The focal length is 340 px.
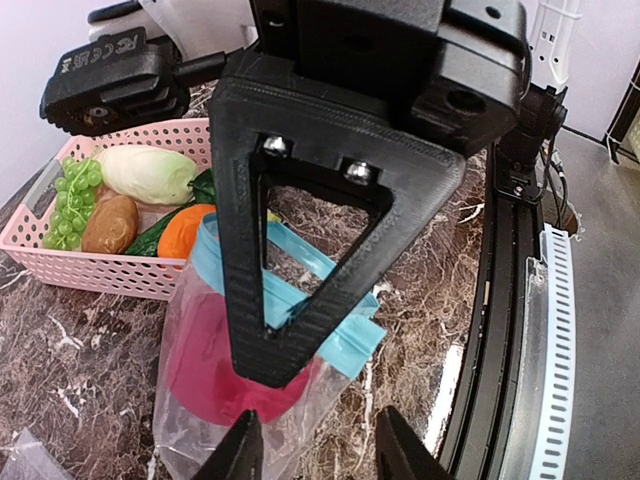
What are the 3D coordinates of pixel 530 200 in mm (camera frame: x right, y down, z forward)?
(294, -55, 394)

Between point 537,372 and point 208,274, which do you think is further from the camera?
point 537,372

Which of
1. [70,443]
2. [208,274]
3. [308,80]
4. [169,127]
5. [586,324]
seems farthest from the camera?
[169,127]

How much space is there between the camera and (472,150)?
72mm

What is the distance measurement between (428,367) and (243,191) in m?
0.257

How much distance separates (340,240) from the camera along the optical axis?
36.4cm

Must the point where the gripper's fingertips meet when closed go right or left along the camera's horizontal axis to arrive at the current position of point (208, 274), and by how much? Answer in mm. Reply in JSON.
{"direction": "left", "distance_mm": 33}

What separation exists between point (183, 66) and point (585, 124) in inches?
30.19

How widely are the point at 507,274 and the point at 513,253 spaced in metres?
0.039

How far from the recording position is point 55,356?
272mm

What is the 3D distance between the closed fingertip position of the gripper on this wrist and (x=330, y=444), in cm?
17.8

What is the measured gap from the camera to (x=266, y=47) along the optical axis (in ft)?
0.259

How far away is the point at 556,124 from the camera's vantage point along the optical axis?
1.126 feet

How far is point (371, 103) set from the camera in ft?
0.250

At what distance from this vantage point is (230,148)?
7.9 centimetres

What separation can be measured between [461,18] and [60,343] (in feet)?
1.311

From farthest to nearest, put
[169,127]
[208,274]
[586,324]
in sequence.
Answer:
1. [169,127]
2. [586,324]
3. [208,274]

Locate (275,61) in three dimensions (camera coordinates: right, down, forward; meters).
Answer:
(-0.009, -0.044, 0.076)

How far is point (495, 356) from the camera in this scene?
0.275 metres

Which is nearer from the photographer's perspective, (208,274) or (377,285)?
(208,274)

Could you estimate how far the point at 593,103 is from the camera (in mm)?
484

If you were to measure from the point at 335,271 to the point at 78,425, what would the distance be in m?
0.309

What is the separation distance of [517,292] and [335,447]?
24.0 cm

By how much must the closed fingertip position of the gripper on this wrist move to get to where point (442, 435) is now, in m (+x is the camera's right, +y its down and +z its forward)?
(0.105, 0.104, 0.143)

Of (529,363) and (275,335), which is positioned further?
(529,363)

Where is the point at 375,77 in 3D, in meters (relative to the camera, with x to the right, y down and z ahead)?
(0.015, -0.037, 0.071)

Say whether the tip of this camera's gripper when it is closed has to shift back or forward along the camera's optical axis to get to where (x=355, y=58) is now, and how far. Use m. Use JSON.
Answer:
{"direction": "back", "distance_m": 0.026}
